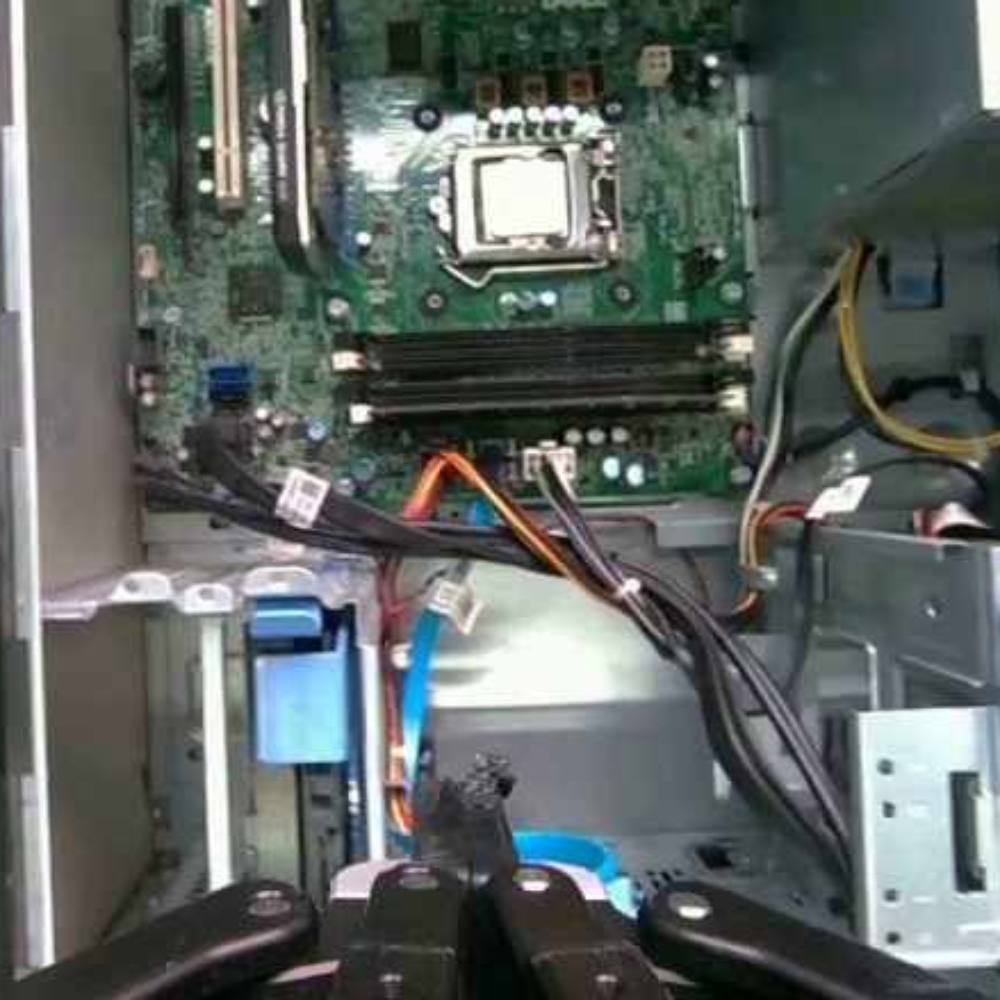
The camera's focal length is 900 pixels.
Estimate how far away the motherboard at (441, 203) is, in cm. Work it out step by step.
Real size ~ 24.4 cm
Endpoints: (135, 207), (741, 201)
Apparent size = sqrt((741 - 135)**2 + (207 - 201)**2) = 606 px
Depth = focal length * real size / apparent size = 900 * 24.4 / 606 = 36.2 cm
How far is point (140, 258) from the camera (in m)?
0.36
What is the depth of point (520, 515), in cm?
30.7
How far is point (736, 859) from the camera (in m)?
0.36
